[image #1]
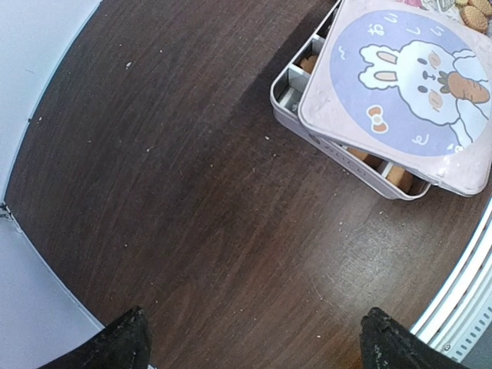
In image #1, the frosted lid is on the right.
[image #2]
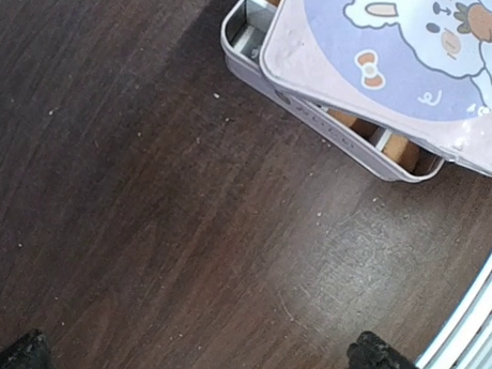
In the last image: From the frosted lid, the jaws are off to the left as seen in the photo.
